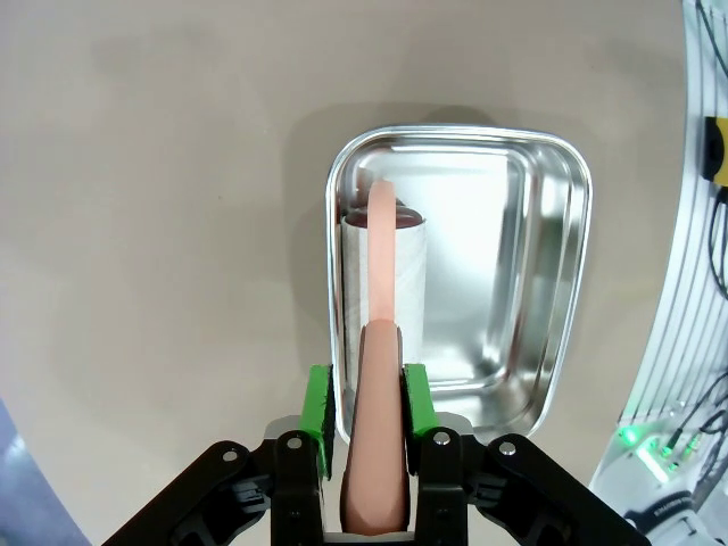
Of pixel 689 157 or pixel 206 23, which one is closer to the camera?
pixel 206 23

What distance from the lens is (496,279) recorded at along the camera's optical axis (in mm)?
253

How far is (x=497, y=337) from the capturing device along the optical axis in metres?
0.268

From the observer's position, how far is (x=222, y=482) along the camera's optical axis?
88mm

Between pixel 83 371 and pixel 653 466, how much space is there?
0.714 metres

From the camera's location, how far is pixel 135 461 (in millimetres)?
312

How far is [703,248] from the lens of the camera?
0.406 meters

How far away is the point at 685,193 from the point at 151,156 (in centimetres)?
54.0

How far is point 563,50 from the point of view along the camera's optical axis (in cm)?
20.0

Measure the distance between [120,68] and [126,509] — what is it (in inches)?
16.34

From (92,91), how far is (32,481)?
241.5 centimetres

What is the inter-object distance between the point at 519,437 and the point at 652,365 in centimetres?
52.2

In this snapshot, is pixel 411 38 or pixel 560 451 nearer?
pixel 411 38

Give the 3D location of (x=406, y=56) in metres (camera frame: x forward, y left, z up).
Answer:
(0.203, -0.024, 0.123)

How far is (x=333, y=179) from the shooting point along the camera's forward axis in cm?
17.3

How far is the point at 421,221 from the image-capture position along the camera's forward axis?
19.9 cm

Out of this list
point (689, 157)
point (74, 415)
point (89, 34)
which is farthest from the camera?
point (689, 157)

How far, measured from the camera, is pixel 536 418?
22.7 cm

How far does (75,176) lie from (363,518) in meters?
0.262

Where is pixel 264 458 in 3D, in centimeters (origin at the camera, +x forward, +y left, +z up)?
(10.0, 2.6, -4.7)

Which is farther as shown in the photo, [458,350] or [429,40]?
[458,350]

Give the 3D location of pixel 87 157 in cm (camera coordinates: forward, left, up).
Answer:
(21.6, 17.7, 7.9)

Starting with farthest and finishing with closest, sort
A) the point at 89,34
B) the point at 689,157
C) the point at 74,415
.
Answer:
the point at 689,157, the point at 74,415, the point at 89,34
